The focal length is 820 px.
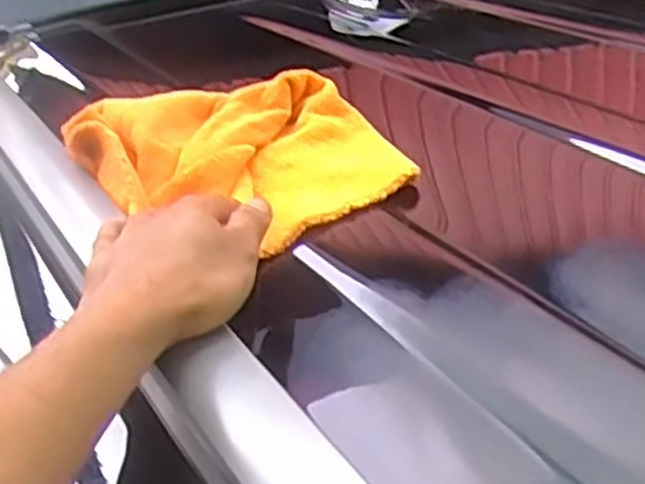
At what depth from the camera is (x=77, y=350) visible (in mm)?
348

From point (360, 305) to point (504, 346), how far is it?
0.281 ft

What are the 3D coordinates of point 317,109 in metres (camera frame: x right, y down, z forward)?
(-0.004, -0.105, 0.657)

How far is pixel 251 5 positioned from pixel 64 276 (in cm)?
67.0

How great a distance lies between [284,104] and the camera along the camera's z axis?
0.666 meters

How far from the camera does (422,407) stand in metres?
0.406

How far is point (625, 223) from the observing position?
27.75 inches

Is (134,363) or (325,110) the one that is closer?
(134,363)

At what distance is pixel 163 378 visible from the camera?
42.1 cm

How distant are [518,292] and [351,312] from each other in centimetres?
9.6

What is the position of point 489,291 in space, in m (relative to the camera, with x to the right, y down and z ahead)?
(0.096, 0.029, 0.476)

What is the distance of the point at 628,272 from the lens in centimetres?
49.2

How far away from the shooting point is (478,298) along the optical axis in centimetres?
47.2

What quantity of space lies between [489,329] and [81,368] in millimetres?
221

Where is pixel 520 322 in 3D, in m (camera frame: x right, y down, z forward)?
(0.108, 0.044, 0.452)

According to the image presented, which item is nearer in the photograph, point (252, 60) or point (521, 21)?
point (521, 21)

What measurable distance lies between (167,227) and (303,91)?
26.3 cm

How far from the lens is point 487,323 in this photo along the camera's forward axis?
0.456 m

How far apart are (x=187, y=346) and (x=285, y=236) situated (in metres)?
0.146

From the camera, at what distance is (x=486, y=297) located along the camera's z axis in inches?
18.56

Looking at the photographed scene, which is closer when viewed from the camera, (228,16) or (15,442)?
(15,442)

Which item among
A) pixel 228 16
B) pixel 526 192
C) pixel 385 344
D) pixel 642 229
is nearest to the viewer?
pixel 385 344

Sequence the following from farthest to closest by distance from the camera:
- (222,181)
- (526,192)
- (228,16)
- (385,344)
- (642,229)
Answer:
(228,16), (642,229), (526,192), (222,181), (385,344)
